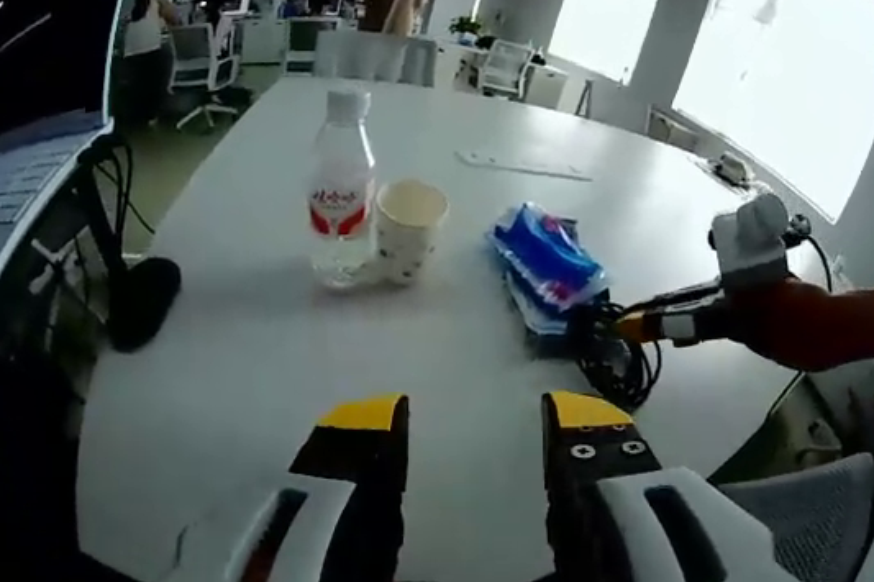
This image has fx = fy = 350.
How long is the white paper cup @ column 412, row 207 in reality?
Answer: about 9.7 centimetres
I'd like the distance from the camera to the white paper cup @ column 412, row 207.
Answer: about 33.1 centimetres
width check, the white paper cup @ column 412, row 207 vs 2 centimetres: is it wider
Reply YES or NO.
Answer: YES
